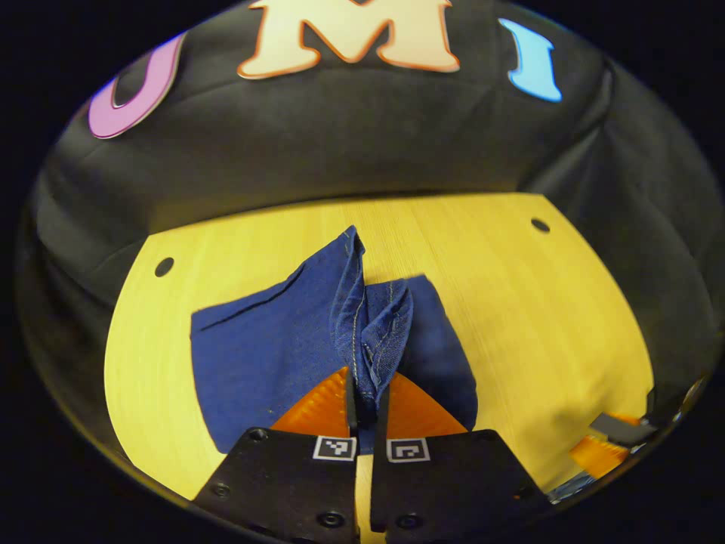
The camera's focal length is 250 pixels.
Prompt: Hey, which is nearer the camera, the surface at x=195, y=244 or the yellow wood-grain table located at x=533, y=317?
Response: The yellow wood-grain table located at x=533, y=317.

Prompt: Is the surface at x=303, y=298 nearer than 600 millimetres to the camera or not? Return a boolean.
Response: True

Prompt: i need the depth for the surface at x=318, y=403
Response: 99 millimetres.

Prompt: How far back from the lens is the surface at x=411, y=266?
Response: 347 millimetres.

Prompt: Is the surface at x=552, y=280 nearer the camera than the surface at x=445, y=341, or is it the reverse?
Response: The surface at x=445, y=341.

